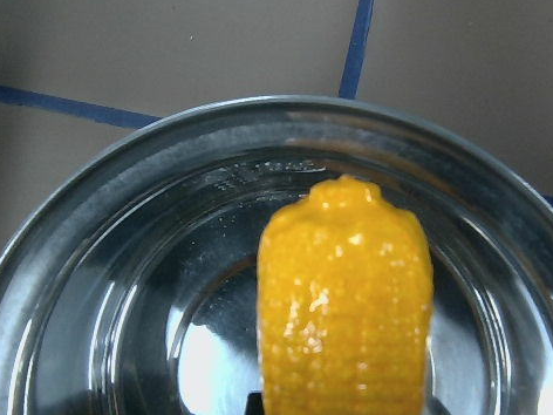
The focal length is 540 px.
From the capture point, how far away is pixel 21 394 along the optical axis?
186mm

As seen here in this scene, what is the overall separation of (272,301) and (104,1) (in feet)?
0.835

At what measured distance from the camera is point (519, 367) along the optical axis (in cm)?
20.5

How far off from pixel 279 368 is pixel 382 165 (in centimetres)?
8.0

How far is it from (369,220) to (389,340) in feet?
0.089

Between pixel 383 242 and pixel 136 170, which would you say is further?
pixel 136 170

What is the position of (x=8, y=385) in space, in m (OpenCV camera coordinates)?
(-0.089, 0.059, 0.182)

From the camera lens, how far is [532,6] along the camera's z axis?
29.5cm

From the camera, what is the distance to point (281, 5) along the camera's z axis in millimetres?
306

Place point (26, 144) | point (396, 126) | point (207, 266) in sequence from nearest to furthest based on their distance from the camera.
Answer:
point (396, 126)
point (207, 266)
point (26, 144)

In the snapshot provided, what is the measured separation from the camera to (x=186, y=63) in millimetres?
310

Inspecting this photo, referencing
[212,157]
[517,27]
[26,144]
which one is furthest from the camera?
[26,144]

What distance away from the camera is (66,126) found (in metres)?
0.314

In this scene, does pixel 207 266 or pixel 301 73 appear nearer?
pixel 207 266

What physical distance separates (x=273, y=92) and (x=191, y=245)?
0.108 m

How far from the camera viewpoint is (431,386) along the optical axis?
0.245 m

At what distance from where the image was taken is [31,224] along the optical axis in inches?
7.01

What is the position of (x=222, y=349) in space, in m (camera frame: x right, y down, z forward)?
(-0.027, 0.070, 0.264)

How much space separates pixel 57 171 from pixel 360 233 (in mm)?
241

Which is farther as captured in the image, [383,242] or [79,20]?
[79,20]

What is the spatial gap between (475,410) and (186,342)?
5.33 inches

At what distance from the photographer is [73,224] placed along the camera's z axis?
0.184 metres

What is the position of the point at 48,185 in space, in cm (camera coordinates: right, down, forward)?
(-12.9, -1.2, 31.4)
